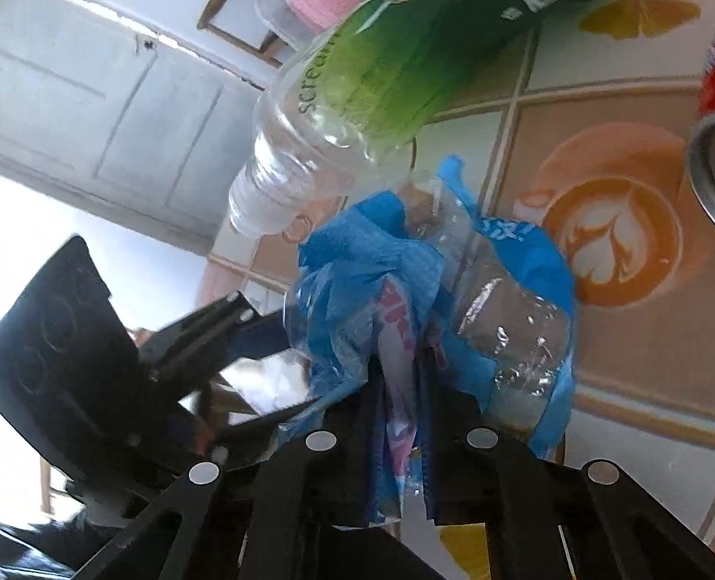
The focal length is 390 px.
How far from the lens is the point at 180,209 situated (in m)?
1.75

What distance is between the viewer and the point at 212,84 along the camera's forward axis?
159.7 cm

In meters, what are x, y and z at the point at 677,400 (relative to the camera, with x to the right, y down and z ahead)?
(0.088, 0.033, 0.078)

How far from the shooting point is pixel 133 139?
151.6 cm

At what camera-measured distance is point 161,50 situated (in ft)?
4.61

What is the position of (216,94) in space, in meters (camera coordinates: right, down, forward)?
(-0.718, -0.934, 1.626)

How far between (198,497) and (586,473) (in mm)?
79

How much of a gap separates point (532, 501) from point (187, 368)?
6.16 inches

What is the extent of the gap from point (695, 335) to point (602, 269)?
3.9 centimetres

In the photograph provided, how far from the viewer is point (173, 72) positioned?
148.1 cm

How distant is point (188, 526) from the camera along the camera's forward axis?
59 millimetres

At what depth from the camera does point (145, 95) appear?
1461 millimetres

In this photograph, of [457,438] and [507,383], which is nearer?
[457,438]

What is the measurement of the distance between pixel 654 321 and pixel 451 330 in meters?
0.07

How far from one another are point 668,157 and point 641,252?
0.119ft

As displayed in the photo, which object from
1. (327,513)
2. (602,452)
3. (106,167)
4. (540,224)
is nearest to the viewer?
(327,513)

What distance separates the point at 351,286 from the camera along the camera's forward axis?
0.404 feet

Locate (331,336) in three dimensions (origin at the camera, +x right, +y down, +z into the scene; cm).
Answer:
(-0.8, 1.4, 11.9)

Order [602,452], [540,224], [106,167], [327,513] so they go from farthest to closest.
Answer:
[106,167] > [540,224] > [602,452] > [327,513]

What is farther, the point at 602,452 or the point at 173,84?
the point at 173,84

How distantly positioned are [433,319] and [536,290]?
0.03 m

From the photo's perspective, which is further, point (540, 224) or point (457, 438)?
point (540, 224)

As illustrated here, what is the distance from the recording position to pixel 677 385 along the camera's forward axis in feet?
0.26
